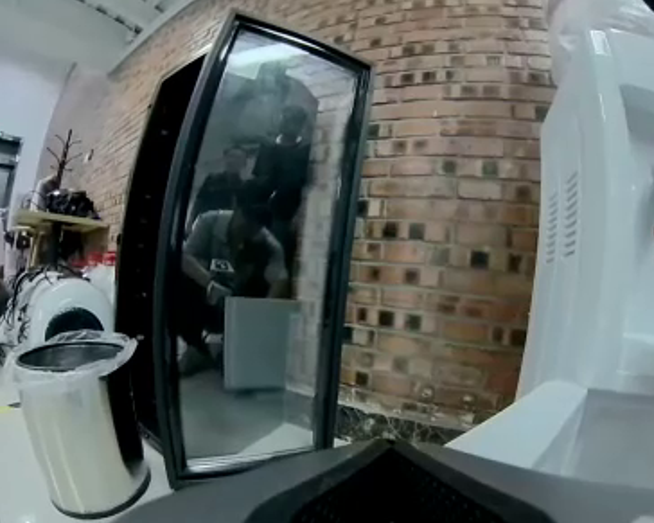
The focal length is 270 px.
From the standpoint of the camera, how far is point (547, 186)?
392mm

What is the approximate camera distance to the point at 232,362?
53.1cm

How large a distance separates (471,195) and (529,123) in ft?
0.857

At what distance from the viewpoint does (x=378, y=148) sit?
766mm

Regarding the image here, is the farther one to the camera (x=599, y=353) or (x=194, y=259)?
(x=194, y=259)

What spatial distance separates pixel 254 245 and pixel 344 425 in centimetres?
56.0

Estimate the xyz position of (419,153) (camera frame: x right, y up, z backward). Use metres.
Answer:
(0.242, 0.303, -0.703)

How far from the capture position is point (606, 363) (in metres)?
0.160

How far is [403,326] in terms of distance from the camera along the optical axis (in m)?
0.675

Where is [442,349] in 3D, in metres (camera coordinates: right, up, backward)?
(0.290, -0.221, -0.615)

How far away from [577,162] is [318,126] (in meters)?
0.521

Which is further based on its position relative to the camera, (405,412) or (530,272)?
(405,412)

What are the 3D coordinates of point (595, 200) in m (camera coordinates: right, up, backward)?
(0.278, 0.079, -0.204)

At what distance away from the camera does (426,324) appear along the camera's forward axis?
2.113 ft

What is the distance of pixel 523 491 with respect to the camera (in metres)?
0.044

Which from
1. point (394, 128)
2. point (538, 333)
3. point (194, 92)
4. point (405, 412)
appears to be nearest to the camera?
point (538, 333)

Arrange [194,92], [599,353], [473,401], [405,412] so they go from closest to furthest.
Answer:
[599,353] < [194,92] < [473,401] < [405,412]

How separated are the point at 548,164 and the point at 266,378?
0.708 meters

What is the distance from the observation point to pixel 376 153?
2.518ft

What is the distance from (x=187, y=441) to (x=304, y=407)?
0.879 feet

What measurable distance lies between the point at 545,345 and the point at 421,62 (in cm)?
86.5

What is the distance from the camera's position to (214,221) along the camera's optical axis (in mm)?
524

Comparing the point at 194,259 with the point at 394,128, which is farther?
the point at 394,128
